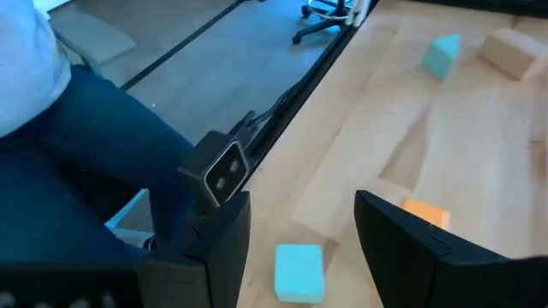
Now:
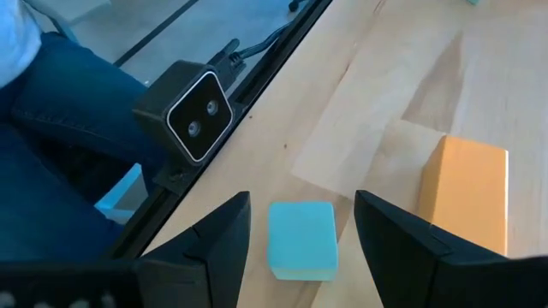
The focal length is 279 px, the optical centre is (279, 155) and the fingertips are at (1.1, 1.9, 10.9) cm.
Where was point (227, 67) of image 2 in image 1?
[245, 132]
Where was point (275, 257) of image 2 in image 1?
[278, 285]
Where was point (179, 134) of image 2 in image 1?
[210, 188]
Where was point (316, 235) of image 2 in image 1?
[308, 270]
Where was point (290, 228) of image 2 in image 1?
[291, 264]
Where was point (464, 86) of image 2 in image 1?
[428, 152]
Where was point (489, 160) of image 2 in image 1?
[433, 221]
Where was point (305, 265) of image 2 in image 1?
[300, 291]
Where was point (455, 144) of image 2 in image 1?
[412, 205]
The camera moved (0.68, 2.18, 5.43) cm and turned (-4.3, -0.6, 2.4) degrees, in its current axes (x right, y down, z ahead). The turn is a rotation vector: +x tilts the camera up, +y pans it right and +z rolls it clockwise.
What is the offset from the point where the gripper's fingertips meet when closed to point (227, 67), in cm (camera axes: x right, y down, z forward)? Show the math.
In image 1: (245, 132)
Lens distortion: small
With the camera's turn undone = (245, 132) rotated by (4.3, 0.6, -2.4) degrees = (246, 112)
Shift in y = 112 - 67 = 45 px
Pixels from centre = 112 - 155 = -43 px
Depth = (focal length * move down - pixels from centre * move ahead) / shift = (279 * 2.18 - (-43) * 5.43) / 45 = (608.22 - (-233.49)) / 45 = 841.71 / 45 = 18.7 cm
Right of the camera = (x - centre x) * depth / focal length = (227 - 279) * 18.7 / 279 = -3.5 cm
Down from the camera = (y - centre y) * depth / focal length = (67 - 155) * 18.7 / 279 = -5.9 cm
Offset = (right, down, depth) - fingertips = (-3.5, -5.9, 18.7) - (1.1, 1.9, 10.9) = (-4.6, -7.8, 7.8) cm
Between the fingers? no
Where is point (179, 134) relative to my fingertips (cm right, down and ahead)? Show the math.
In image 1: (210, 188)
Lens distortion: small
With the camera's turn undone = (210, 188) rotated by (4.3, 0.6, -2.4) degrees = (215, 170)
Shift in x = 215 - 179 = 36 px
Pixels from centre = 215 - 279 = -64 px
Depth = (focal length * move right - pixels from centre * move ahead) / shift = (279 * 0.68 - (-64) * 5.43) / 36 = (189.72 - (-347.52)) / 36 = 537.24 / 36 = 14.9 cm
Right of the camera = (x - centre x) * depth / focal length = (179 - 279) * 14.9 / 279 = -5.3 cm
Down from the camera = (y - centre y) * depth / focal length = (134 - 155) * 14.9 / 279 = -1.1 cm
Offset = (right, down, depth) - fingertips = (-5.3, -1.1, 14.9) - (1.1, 1.9, 10.9) = (-6.4, -3.0, 4.0) cm
Between the fingers? no
